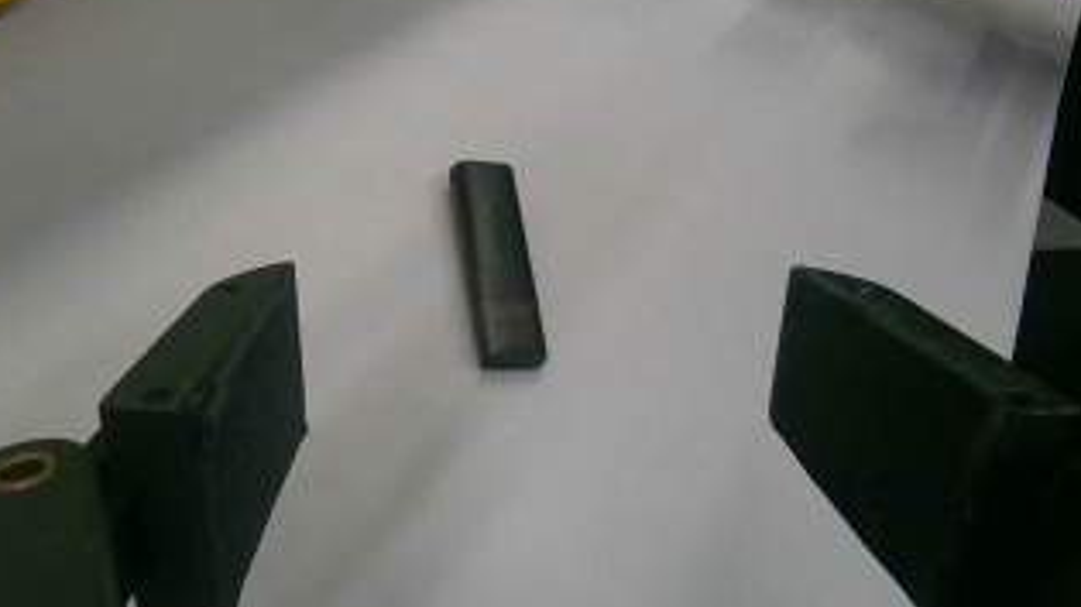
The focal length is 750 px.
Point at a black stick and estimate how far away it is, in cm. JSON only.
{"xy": [499, 262], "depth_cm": 19.0}
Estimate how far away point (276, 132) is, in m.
0.209
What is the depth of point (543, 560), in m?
0.160
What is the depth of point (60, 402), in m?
0.152
